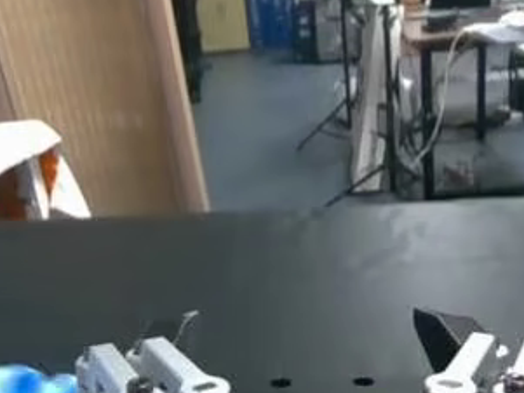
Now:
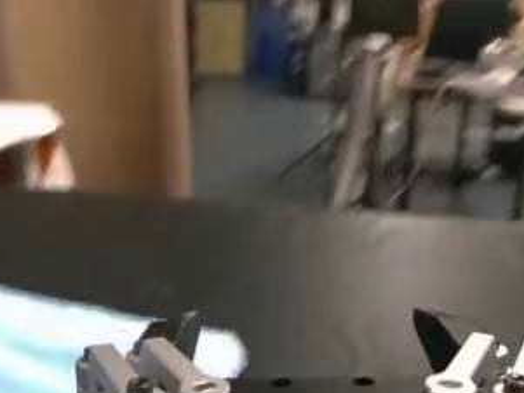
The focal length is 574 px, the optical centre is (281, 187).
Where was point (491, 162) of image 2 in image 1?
[516, 109]
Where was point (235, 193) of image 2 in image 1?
[256, 173]
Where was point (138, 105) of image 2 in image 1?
[142, 100]
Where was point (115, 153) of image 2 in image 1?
[126, 153]
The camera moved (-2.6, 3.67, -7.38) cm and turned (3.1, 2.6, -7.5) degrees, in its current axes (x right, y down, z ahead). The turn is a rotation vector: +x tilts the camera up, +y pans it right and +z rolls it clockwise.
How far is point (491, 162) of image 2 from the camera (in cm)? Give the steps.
In image 1: (516, 109)
Lens distortion: small
Without the rotation = (516, 109) rotated by (-3.1, -2.6, 7.5) degrees = (491, 170)
Shift in y = 170 - 162 = 8 px, too small to triangulate
Depth by eye ~ 388.6 cm
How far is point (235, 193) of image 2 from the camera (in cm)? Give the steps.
In image 1: (256, 173)
Lens distortion: small
Without the rotation = (256, 173) rotated by (-3.1, -2.6, 7.5) degrees = (230, 199)
Shift in y = 199 - 193 = 6 px, too small to triangulate
Depth by eye ~ 329.0 cm
